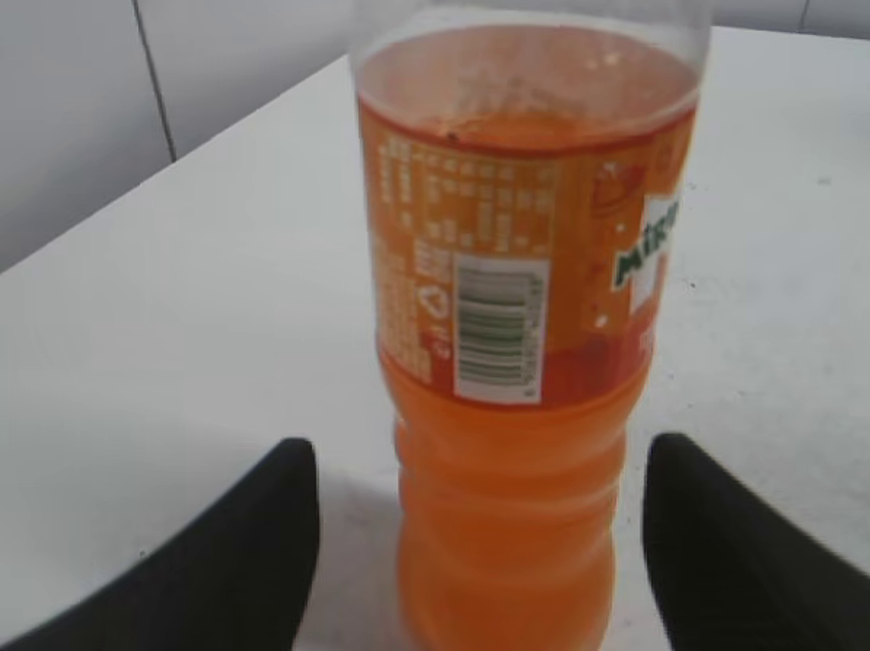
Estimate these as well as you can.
In the gripper's forward direction, the gap from the tips to the bottle measures 7 mm.
Depth aside, aligning with the bottle needs a move of 0 mm to the left and 26 mm up.
Your fingertips get to the orange label if you move the hand 5 mm to the right, 39 mm up and 4 mm forward.
